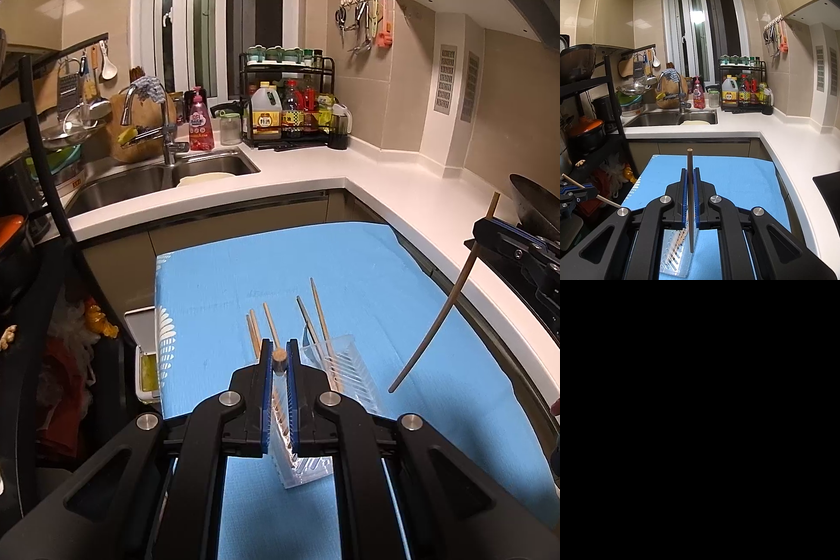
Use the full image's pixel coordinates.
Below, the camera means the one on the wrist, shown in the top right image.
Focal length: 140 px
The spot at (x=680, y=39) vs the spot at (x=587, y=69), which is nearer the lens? The spot at (x=587, y=69)
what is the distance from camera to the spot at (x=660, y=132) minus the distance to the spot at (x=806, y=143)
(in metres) 0.229 meters
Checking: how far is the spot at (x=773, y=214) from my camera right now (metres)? 0.322 meters
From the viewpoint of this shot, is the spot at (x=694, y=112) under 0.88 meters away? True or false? False
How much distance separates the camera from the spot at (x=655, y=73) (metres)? 1.135 meters
